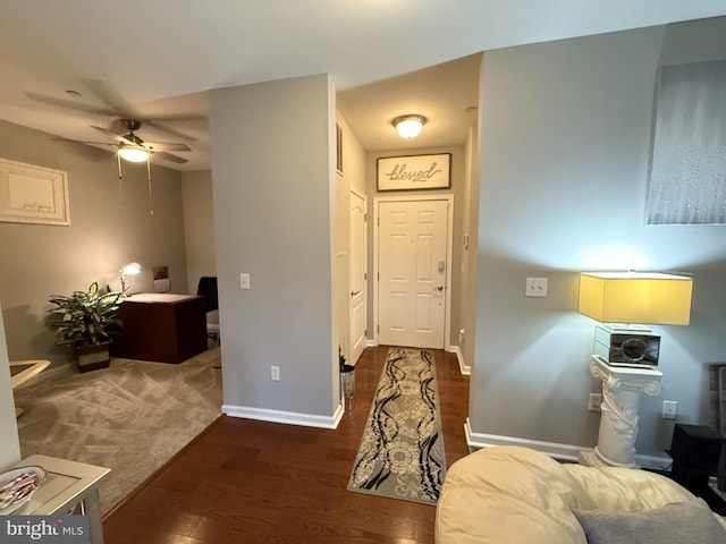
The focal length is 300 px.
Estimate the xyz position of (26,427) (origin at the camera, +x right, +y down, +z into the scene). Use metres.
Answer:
(-2.65, 1.23, 2.37)

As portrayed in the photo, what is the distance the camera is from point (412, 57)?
203cm

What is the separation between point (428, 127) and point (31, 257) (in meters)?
4.42

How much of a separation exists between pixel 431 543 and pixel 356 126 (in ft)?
11.1

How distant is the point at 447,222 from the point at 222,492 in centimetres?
348

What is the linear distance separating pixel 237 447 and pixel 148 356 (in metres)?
2.34

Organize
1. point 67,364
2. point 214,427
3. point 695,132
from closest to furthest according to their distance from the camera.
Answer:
point 695,132 < point 214,427 < point 67,364

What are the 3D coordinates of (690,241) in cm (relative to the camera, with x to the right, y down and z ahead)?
(195, -18, 179)

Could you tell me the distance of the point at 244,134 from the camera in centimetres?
234

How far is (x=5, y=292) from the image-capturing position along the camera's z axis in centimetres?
296

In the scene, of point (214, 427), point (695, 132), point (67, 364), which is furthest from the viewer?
point (67, 364)

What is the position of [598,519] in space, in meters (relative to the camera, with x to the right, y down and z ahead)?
(0.68, 0.71, 0.86)

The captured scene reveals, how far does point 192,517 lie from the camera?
1622mm

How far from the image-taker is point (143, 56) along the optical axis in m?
1.97

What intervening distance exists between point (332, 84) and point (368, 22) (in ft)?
2.12

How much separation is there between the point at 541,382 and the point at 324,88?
2.57 meters

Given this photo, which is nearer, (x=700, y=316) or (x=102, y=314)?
(x=700, y=316)

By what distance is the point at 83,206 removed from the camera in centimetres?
365

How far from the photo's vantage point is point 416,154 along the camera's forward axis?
395 centimetres

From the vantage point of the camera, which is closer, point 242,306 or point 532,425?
point 532,425

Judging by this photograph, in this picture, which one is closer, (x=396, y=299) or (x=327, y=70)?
(x=327, y=70)

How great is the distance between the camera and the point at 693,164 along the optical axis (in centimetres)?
176

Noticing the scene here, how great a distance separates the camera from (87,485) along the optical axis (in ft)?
3.33
